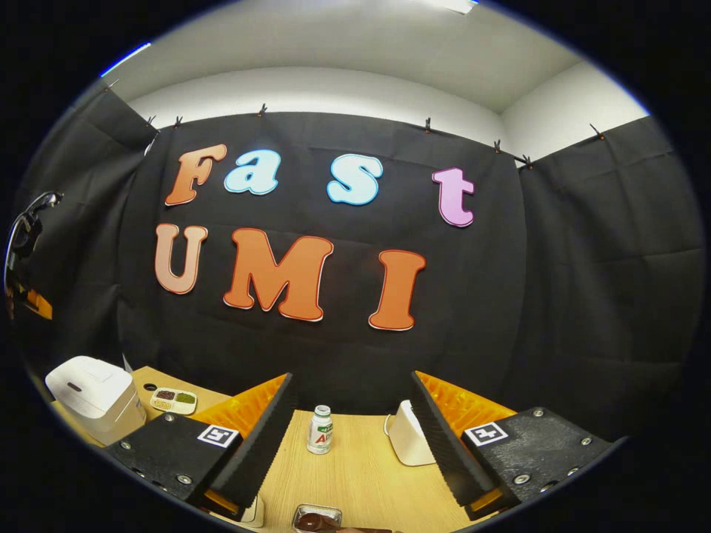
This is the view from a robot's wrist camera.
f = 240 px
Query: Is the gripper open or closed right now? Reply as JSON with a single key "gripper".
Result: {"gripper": "open"}
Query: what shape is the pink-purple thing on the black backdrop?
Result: a lowercase letter t
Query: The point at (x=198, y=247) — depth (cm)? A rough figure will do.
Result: About 78 cm.
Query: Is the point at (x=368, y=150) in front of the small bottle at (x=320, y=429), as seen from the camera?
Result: no
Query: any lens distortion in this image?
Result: yes, strong fisheye with dark corners
